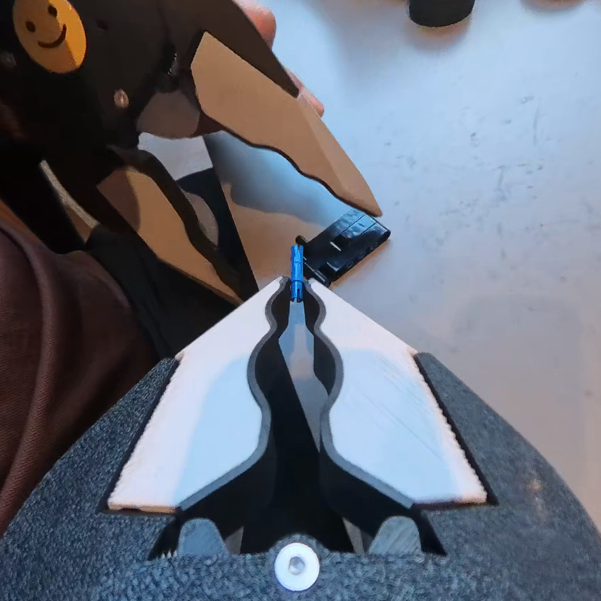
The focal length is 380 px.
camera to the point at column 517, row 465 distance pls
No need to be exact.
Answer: 68 millimeters
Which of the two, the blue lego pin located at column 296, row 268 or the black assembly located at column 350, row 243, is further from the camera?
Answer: the black assembly
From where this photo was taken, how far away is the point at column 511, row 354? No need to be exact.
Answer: 162 millimeters
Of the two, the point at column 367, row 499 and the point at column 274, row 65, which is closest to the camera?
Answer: the point at column 367, row 499
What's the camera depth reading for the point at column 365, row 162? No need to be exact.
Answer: 229 millimeters
